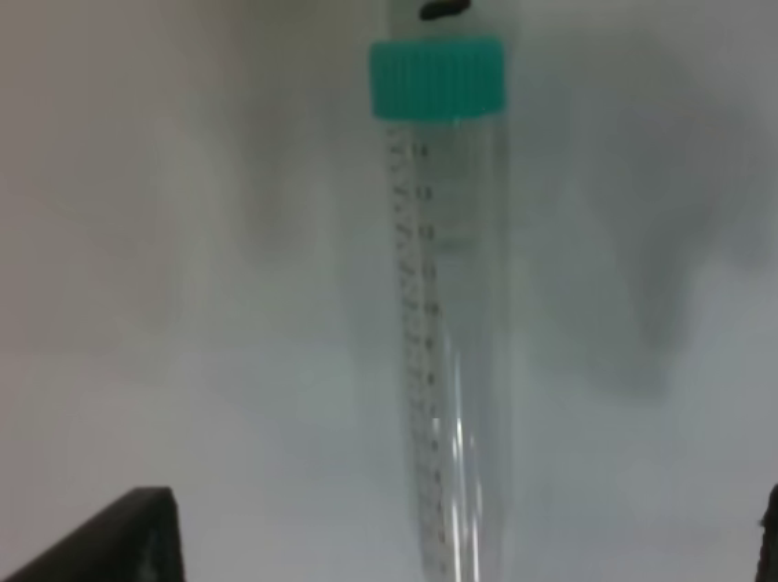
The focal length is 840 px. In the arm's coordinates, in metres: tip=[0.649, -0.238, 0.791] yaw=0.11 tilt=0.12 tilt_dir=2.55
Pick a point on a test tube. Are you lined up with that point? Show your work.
Test tube: at (444, 358)
Spot straight below the gripper: (472, 397)
Error right in the image: about -0.006 m
Error up in the image: about 0.008 m
Image right, in the arm's axes = (cos(yaw), sin(yaw)) = (cos(0.11), sin(0.11)) = (0.994, 0.110)
Image up, in the arm's axes = (-sin(yaw), cos(yaw)) = (-0.110, 0.994)
Move = error right * image right + error up * image up = -0.006 * (0.994, 0.110) + 0.008 * (-0.110, 0.994) = (-0.007, 0.007) m
Goal = tip + move = (0.649, -0.238) + (-0.007, 0.007) = (0.642, -0.231) m
Length of the move = sqrt((-0.007)^2 + 0.007^2) = 0.010 m
Lined up (within 0.02 m)? 0.010 < 0.02, so yes
